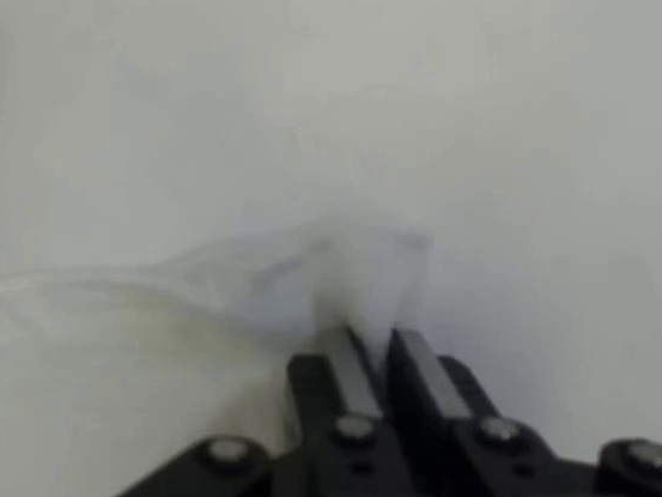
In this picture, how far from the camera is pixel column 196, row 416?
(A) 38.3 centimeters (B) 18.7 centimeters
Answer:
(B) 18.7 centimeters
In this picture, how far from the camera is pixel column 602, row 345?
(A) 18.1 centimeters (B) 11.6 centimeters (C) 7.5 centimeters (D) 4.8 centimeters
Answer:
(A) 18.1 centimeters
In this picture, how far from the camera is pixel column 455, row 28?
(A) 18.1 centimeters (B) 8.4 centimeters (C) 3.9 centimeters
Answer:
(A) 18.1 centimeters
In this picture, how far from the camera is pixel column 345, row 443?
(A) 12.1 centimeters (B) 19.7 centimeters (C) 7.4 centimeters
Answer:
(A) 12.1 centimeters
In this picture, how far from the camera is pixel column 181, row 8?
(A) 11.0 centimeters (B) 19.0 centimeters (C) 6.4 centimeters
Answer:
(B) 19.0 centimeters
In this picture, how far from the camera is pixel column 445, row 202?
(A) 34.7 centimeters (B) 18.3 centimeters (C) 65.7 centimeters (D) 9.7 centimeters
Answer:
(B) 18.3 centimeters
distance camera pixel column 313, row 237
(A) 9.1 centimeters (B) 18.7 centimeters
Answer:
(B) 18.7 centimeters
